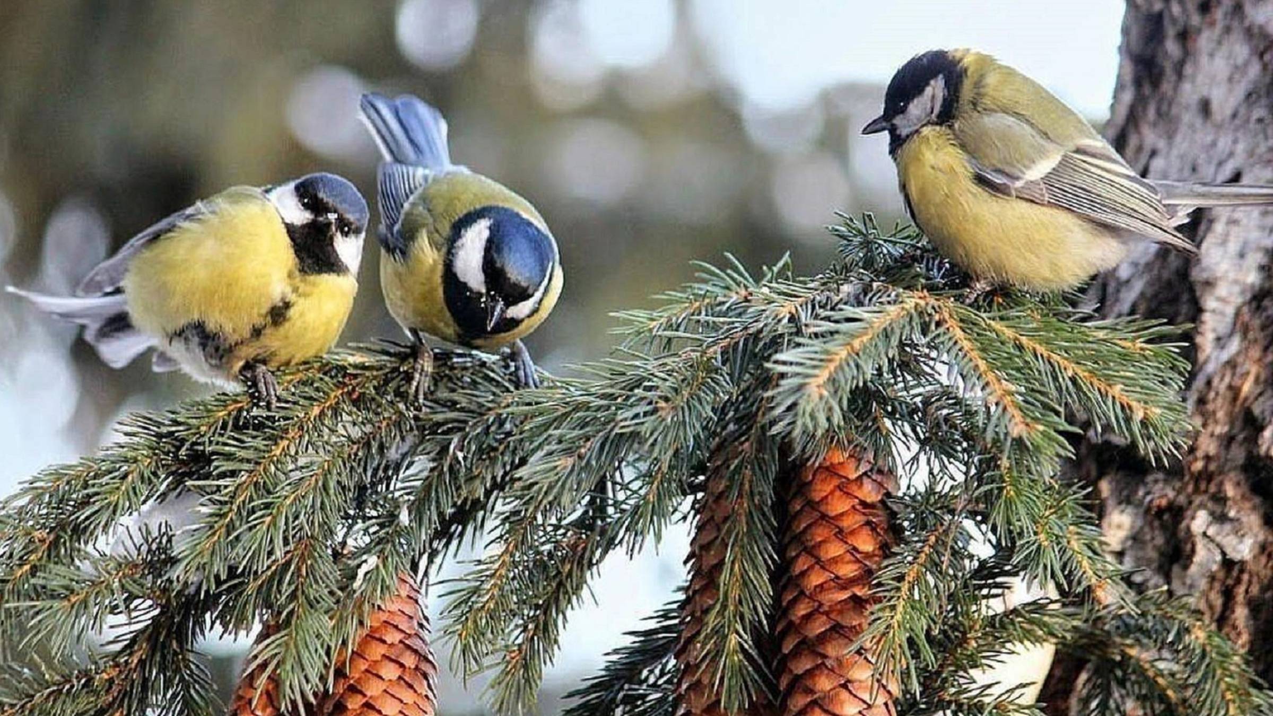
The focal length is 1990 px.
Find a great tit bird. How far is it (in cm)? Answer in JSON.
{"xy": [228, 283], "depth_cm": 81.9}
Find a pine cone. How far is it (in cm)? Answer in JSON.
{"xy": [702, 603], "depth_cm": 60.7}
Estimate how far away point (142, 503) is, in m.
0.655
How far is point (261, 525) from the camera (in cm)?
63.0
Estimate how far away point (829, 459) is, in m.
0.610
